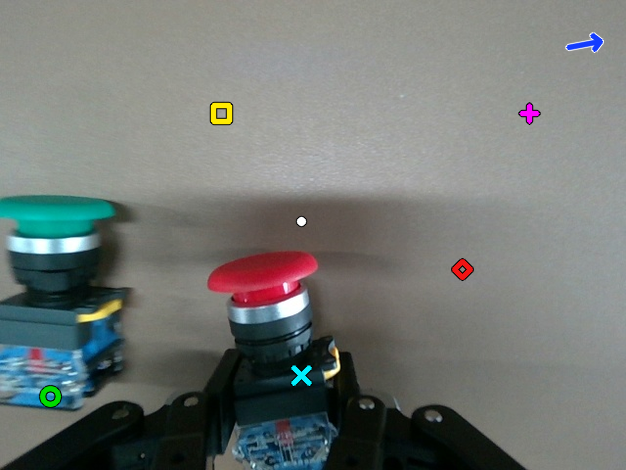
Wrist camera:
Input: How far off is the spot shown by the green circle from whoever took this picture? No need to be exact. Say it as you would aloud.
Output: Fourteen centimetres.
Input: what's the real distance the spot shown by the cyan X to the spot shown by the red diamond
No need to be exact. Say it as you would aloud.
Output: Eight centimetres.
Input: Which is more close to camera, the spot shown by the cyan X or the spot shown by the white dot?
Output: The spot shown by the cyan X.
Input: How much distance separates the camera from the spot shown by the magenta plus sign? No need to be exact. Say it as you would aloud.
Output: Fifteen centimetres.
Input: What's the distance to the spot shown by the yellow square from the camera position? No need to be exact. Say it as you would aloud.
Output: Fifteen centimetres.
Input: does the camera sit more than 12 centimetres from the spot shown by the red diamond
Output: Yes.
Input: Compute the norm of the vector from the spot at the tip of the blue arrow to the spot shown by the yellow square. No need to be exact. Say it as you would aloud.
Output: Fifteen centimetres.
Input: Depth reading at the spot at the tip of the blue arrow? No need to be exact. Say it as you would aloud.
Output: Fourteen centimetres.
